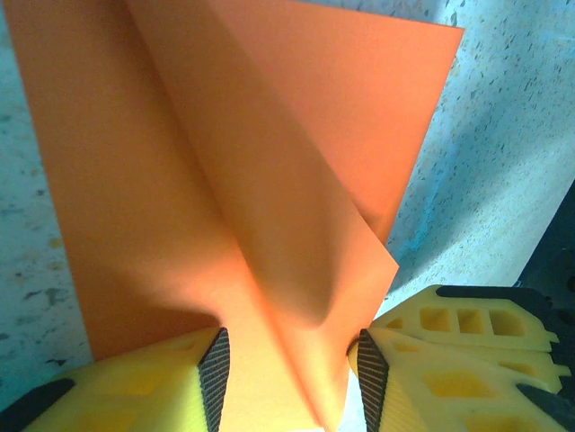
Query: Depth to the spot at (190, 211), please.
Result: Depth: 2.7 inches.
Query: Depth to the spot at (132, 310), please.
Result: Depth: 2.7 inches.
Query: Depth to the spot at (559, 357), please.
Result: Depth: 4.4 inches.
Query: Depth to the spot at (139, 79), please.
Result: Depth: 2.0 inches.
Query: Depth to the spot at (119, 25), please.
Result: Depth: 1.8 inches.
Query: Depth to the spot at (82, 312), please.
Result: Depth: 2.5 inches.
